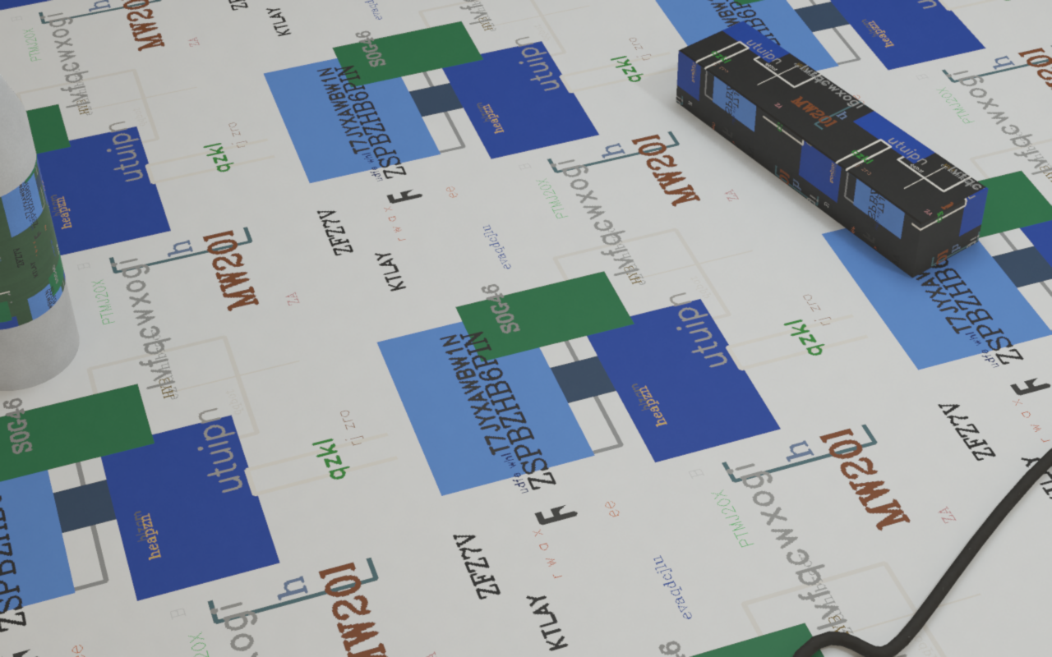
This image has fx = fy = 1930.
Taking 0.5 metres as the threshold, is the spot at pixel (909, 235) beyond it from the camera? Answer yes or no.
Yes
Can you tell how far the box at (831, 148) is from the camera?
1.004 metres.
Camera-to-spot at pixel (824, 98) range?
The spot at pixel (824, 98) sits about 1.035 metres away.
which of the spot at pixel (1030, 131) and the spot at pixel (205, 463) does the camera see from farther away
The spot at pixel (1030, 131) lies farther out.
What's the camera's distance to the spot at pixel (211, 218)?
Somewhere near 1.028 metres.
